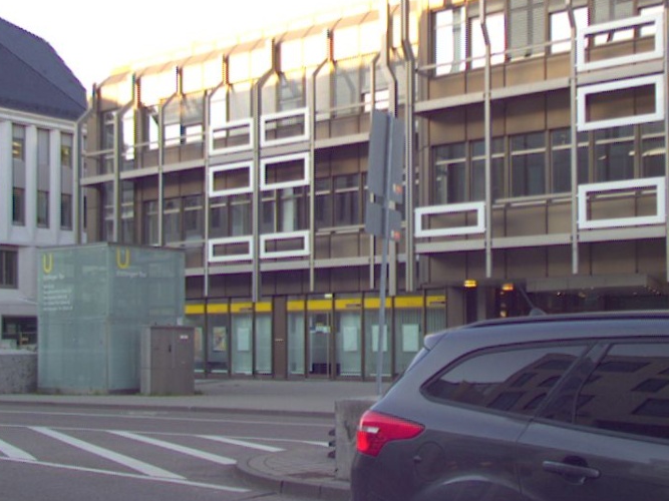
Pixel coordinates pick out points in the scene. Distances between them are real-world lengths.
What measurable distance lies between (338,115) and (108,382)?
13.4m

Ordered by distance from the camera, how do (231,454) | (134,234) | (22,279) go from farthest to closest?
(22,279) > (134,234) > (231,454)

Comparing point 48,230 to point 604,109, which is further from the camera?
point 48,230

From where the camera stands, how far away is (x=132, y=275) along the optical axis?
27.8 metres

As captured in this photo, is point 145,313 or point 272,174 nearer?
point 145,313

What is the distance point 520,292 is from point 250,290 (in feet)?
32.6

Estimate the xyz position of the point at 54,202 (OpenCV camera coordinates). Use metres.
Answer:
(-14.86, -2.45, 52.96)

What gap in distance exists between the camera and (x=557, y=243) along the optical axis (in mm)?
26311

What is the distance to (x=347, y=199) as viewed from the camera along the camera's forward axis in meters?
40.3

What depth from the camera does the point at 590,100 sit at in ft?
89.5

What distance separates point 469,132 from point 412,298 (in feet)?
22.2

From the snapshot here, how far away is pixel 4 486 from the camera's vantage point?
30.1 ft

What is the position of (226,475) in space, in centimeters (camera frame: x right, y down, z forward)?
(-108, 217, 976)

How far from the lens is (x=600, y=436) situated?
3757mm

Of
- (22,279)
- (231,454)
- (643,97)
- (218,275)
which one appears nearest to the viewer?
(231,454)

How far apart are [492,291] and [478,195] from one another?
303 cm

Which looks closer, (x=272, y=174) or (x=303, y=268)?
(x=303, y=268)

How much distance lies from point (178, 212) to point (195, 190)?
4.05 m

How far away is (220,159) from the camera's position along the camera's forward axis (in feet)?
125

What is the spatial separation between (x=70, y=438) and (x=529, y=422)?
1172cm

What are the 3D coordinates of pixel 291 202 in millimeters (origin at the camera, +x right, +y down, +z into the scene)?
(-1598, -1682, 37009)

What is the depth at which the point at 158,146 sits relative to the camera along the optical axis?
39.4m

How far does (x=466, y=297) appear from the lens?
32043mm
